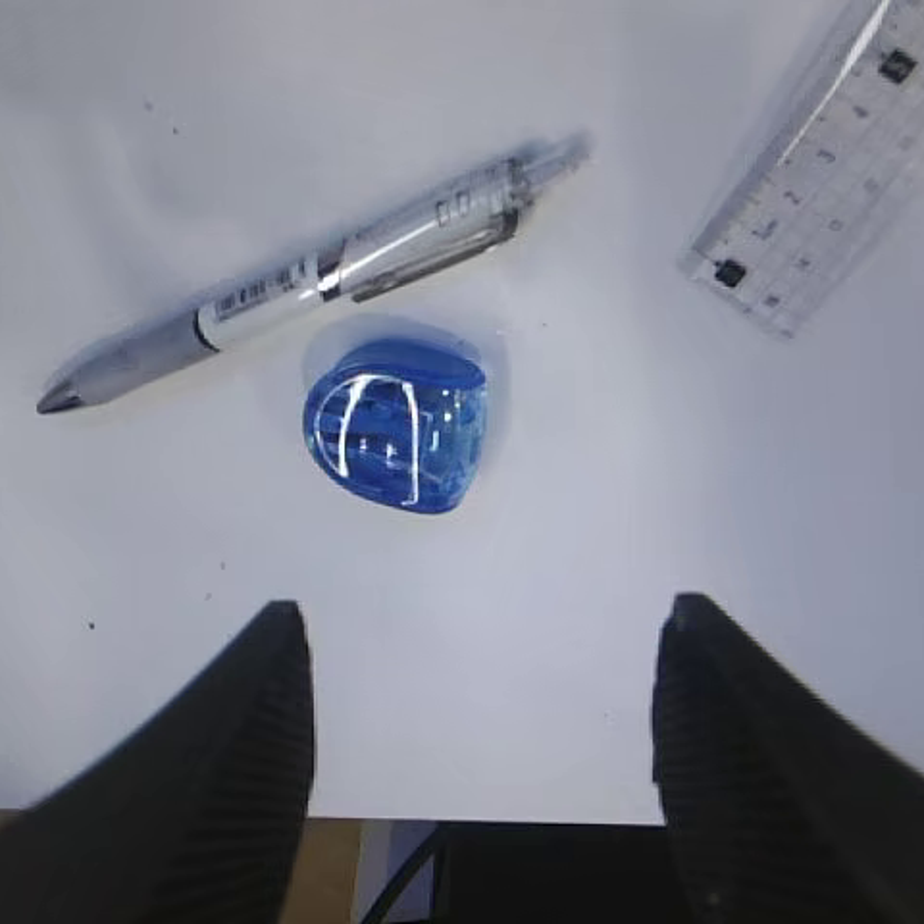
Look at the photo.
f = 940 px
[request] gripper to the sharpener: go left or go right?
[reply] left
